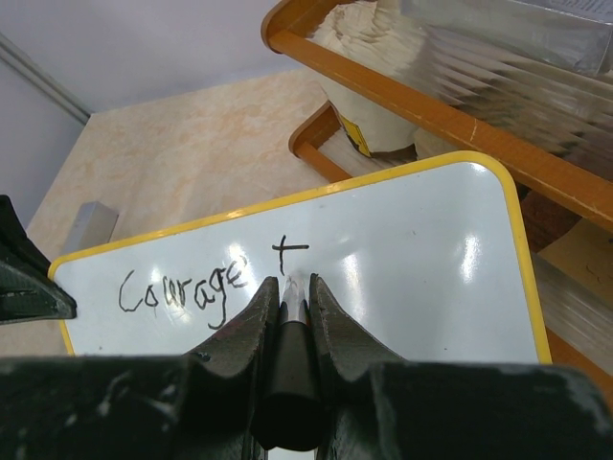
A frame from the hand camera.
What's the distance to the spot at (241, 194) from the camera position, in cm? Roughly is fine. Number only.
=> 52
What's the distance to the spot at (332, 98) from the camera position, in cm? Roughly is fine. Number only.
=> 38
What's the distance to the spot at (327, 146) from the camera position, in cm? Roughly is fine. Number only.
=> 49
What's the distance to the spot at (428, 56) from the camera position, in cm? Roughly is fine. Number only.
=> 32
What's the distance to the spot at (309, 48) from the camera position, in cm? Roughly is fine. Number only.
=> 34
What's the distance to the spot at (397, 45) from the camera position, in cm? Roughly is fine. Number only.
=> 33
